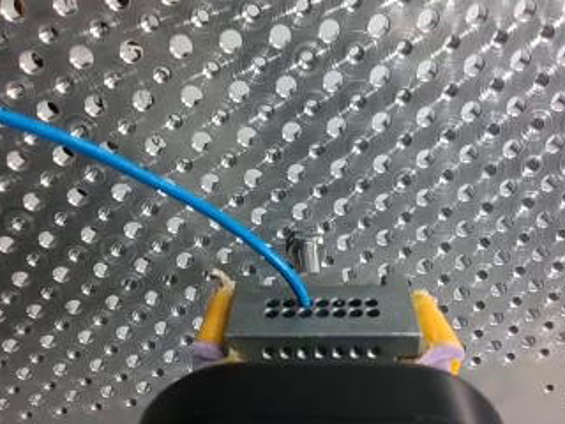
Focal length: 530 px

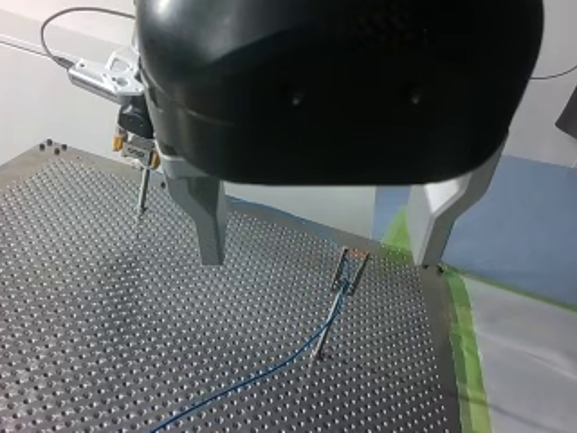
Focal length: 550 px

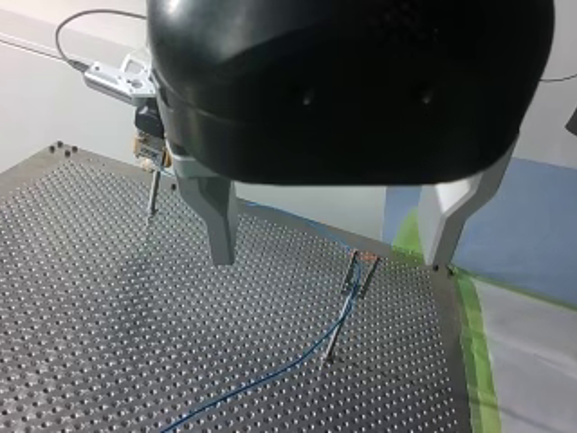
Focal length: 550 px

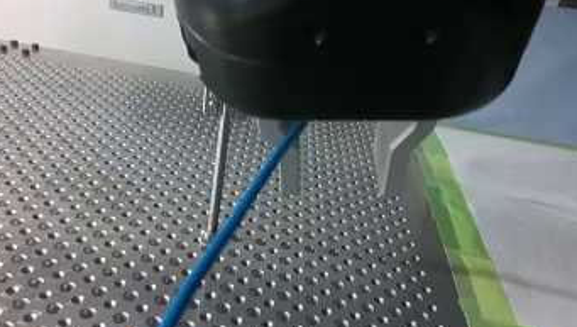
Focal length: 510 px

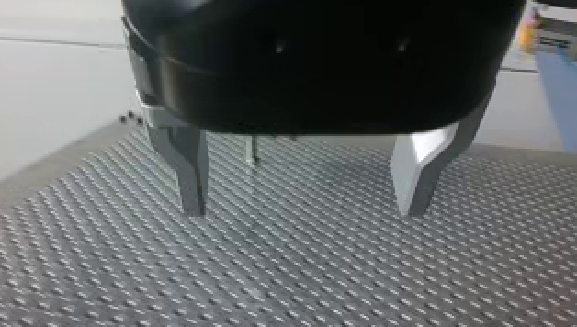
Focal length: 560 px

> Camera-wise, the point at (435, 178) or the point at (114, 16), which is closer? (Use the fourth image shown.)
point at (435, 178)
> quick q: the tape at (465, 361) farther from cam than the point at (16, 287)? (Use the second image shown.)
Yes.
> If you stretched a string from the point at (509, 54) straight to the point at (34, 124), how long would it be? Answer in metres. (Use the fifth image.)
1.187
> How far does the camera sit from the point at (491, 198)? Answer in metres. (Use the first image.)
0.263
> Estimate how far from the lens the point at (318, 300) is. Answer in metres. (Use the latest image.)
0.429
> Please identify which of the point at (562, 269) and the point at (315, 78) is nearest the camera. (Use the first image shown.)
point at (315, 78)
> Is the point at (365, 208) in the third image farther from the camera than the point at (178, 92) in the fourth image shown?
Yes.
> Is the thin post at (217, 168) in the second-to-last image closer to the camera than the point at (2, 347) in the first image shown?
No.
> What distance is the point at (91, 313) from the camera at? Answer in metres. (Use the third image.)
0.688
